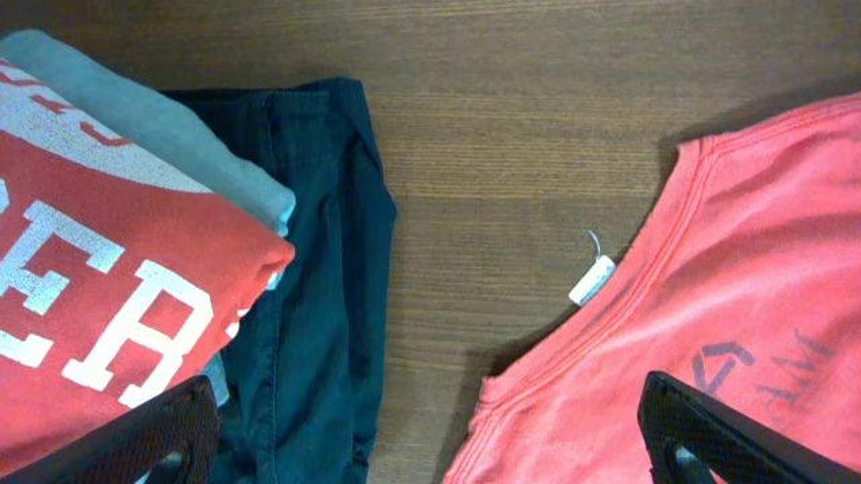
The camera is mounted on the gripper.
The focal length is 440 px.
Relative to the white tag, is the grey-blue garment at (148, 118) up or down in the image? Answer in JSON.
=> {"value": "up"}
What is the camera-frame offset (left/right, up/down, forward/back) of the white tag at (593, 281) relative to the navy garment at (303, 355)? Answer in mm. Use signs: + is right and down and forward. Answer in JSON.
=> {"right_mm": 165, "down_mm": -37, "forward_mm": 30}
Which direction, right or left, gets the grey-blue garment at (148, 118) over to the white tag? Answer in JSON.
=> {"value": "right"}
